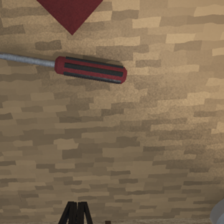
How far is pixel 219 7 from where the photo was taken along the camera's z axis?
0.215 metres

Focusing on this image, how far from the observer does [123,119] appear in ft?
0.852

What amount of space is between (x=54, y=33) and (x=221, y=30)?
16.7 centimetres

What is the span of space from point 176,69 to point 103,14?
0.098 m

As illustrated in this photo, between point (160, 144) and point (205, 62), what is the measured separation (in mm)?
111

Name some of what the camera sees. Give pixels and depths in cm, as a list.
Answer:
- screwdriver (73, 67): 20.4 cm

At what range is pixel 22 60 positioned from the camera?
0.200 meters

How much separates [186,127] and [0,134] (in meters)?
0.235

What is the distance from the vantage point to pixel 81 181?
0.301m

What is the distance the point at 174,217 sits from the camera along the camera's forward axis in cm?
35.4

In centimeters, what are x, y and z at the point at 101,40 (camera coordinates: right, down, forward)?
(-1.1, -7.4, 21.4)

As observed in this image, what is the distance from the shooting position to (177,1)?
0.680ft

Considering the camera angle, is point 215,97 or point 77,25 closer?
point 77,25

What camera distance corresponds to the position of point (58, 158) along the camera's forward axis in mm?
277

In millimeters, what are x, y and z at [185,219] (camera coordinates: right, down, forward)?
(490, 738, 1503)

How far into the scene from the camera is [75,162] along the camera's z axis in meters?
0.283
